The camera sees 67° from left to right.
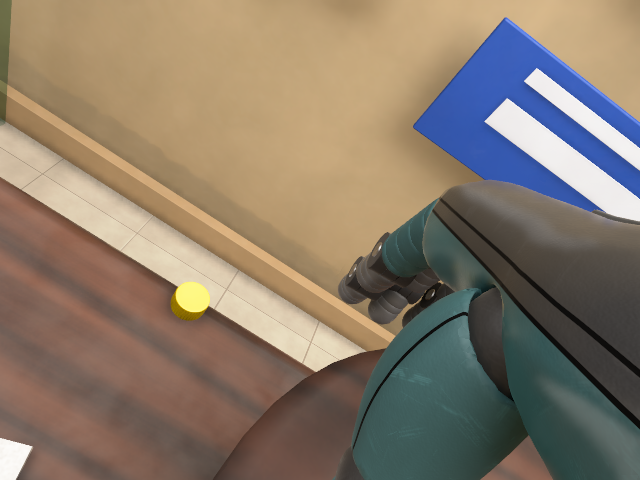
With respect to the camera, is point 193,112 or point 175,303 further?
point 193,112

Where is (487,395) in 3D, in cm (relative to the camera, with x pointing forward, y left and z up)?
(8.2, -2.9, -2.7)

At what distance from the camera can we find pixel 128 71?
1.273 metres

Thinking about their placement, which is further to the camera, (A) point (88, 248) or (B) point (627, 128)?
(B) point (627, 128)

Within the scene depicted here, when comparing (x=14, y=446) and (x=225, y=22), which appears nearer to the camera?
(x=14, y=446)

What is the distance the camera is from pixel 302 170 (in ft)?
4.287

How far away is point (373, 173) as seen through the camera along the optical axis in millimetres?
1245

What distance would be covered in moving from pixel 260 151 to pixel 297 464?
118.3 cm

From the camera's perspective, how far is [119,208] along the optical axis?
4.557 ft

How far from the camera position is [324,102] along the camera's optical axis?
1.160m

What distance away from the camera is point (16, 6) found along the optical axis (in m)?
1.249

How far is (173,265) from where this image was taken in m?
1.369

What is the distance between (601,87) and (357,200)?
0.615m

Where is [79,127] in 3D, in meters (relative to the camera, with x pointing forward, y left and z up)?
(1.454, 0.730, 0.341)

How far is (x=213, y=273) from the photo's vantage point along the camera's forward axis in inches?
55.91

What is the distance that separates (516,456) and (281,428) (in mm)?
129

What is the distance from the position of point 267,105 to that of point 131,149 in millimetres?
500

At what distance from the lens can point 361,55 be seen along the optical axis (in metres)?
1.062

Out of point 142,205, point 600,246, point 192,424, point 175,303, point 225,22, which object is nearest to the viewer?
point 600,246

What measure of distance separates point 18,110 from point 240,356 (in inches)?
50.21

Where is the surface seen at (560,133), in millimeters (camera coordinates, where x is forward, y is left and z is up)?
(905, -454, 201)

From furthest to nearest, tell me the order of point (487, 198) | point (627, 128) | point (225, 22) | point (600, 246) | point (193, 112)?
point (193, 112), point (225, 22), point (627, 128), point (487, 198), point (600, 246)

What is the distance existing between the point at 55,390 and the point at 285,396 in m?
0.212
